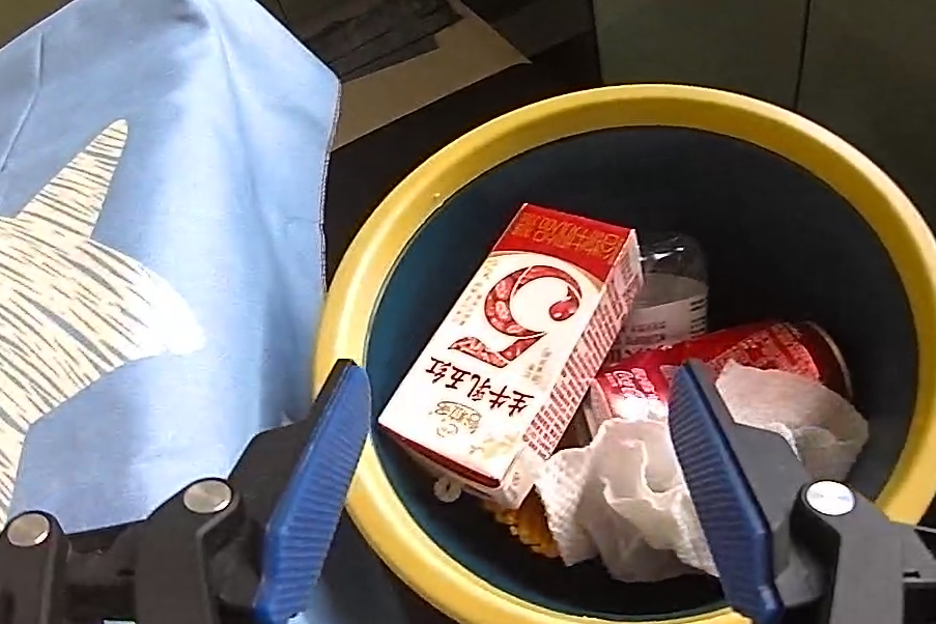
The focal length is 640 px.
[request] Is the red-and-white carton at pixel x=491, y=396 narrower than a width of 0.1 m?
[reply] Yes.
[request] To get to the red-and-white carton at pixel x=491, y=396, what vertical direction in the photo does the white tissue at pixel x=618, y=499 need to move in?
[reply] up
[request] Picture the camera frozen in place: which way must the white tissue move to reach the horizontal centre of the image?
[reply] left
